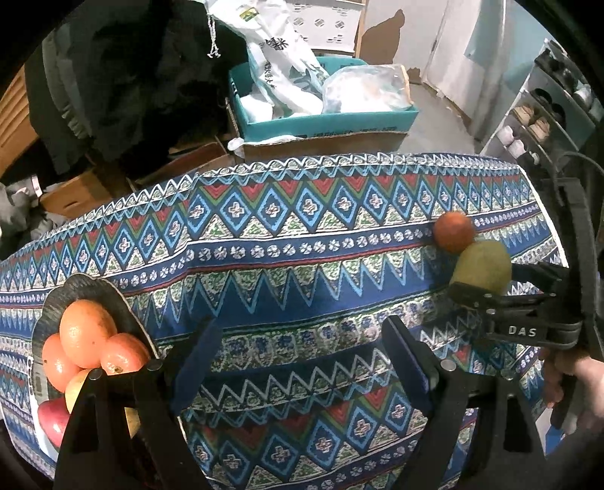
Is the surface at 130,292 or the surface at 469,120 the nearer one?
The surface at 130,292
Which is the more distant of the surface at 233,175 and the surface at 304,129?
The surface at 304,129
How much distance separates the camera from the surface at 316,192? No need to be exact.
22 centimetres
how far between the surface at 130,292 and the surface at 285,257
No need to be exact.
16 centimetres
What distance separates the surface at 469,120 from the surface at 304,129? No need to be exact.
145 centimetres
Give the depth of the surface at 314,210 relative to the camera. No need to be exact.
22 centimetres
Need depth of the surface at 285,257 from the camera. No need to be exact.
20 centimetres
